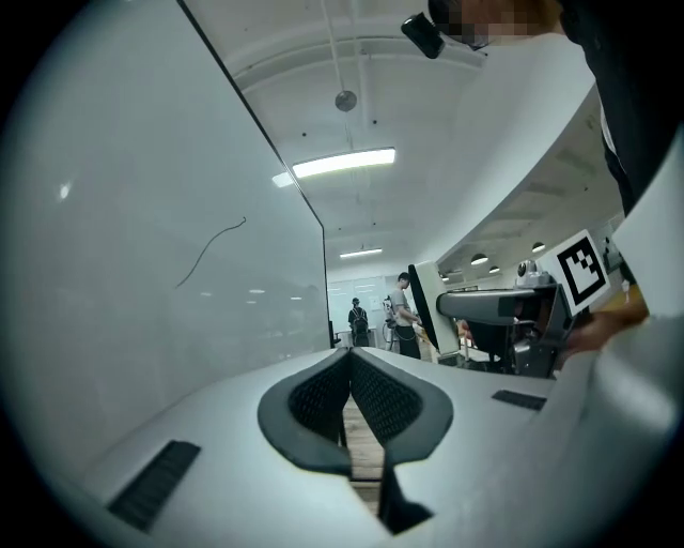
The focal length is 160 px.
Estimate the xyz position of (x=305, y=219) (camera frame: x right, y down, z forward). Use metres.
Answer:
(-0.179, -0.237, 0.710)

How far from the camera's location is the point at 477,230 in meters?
2.081

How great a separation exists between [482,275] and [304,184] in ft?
22.104

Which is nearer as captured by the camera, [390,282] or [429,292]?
[429,292]

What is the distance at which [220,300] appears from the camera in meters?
0.251

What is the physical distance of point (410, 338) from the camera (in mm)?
2135

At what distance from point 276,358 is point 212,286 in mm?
258

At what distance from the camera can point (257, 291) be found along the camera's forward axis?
35.7 centimetres

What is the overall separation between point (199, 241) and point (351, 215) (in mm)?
4045

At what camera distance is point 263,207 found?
40.6cm

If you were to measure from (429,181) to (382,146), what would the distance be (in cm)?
141.0

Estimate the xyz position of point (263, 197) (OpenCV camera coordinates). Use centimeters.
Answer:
(-22.8, -21.0, 40.5)

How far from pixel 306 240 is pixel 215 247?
1.552 ft

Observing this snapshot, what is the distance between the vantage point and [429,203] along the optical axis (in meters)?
3.485

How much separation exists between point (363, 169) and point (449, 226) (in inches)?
77.22

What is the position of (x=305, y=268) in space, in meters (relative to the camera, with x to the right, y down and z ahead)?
(-0.164, -0.014, 0.667)

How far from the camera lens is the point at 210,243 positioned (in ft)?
0.779

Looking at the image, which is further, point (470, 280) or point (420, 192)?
point (470, 280)

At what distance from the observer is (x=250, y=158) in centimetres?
34.1

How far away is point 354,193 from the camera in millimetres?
3216

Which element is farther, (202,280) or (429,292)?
(202,280)

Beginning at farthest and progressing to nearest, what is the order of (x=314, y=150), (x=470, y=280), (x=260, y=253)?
(x=470, y=280) → (x=314, y=150) → (x=260, y=253)

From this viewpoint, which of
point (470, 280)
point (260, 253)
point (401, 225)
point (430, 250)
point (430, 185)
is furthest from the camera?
point (470, 280)
